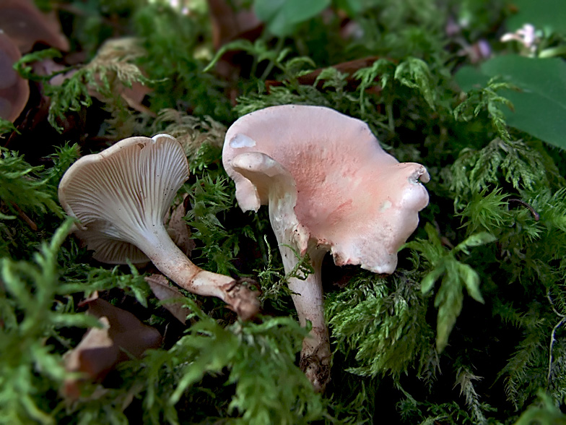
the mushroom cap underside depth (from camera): 11.7 cm.
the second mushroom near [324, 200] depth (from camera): 12.1 cm.
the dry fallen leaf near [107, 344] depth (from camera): 9.4 cm.
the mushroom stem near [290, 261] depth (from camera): 11.9 cm.
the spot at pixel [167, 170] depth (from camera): 12.0 cm.
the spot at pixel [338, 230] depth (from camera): 11.6 cm.
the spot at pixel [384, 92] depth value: 15.1 cm.
